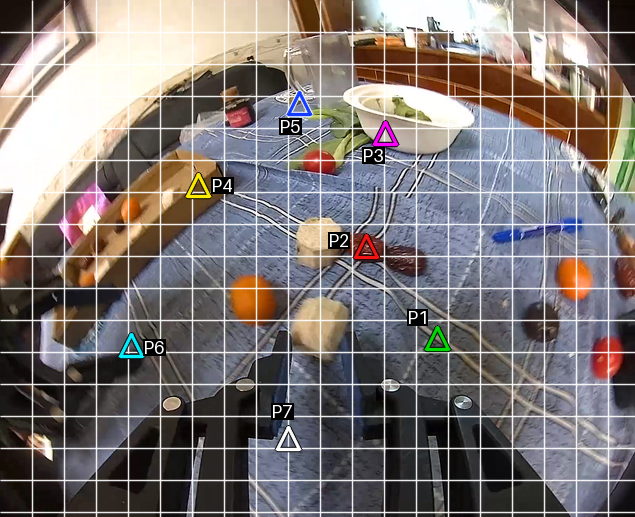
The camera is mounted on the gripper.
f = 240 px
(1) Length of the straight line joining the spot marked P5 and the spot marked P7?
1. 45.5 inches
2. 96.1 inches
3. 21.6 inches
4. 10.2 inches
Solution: 3
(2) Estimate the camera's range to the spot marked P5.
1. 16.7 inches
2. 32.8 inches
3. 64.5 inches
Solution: 1
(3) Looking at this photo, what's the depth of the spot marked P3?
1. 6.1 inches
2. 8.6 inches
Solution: 2
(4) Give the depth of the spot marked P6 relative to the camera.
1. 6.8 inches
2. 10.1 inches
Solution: 1
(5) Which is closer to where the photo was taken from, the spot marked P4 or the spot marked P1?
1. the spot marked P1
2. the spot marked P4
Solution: 1
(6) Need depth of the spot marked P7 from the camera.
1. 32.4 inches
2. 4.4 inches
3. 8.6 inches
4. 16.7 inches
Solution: 2
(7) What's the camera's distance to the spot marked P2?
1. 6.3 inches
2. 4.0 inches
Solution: 1
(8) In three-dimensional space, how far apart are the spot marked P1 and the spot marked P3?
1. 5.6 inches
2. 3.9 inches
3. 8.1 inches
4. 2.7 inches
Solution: 3
